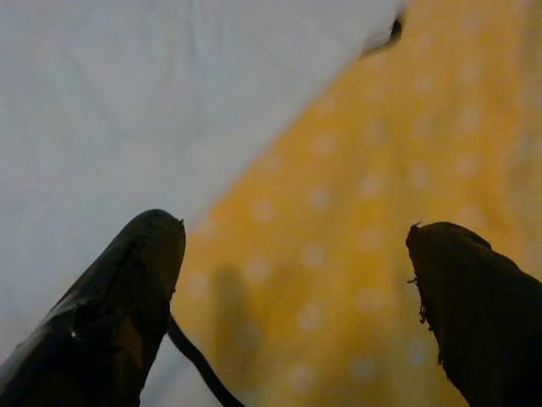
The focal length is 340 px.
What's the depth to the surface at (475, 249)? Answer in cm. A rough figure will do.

8

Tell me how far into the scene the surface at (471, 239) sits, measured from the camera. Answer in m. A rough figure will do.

0.09

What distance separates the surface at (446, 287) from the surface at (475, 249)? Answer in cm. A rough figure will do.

1

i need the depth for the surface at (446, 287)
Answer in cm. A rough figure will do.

8

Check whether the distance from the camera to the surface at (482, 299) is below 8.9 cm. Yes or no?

yes

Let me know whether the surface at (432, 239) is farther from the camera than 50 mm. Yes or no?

yes

